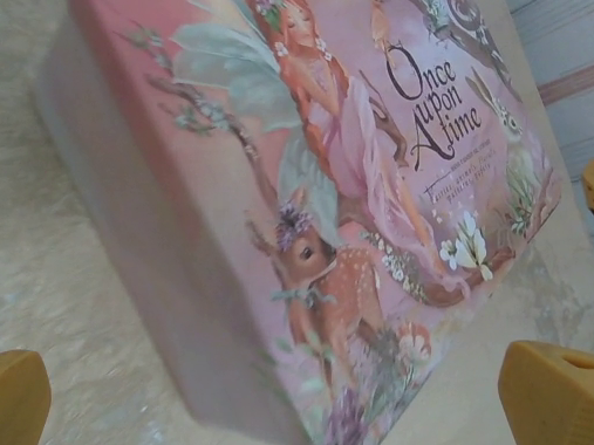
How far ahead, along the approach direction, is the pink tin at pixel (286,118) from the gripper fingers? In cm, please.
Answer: 8
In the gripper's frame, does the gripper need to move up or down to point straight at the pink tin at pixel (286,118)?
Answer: up
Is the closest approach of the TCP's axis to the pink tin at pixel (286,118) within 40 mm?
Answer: Yes.
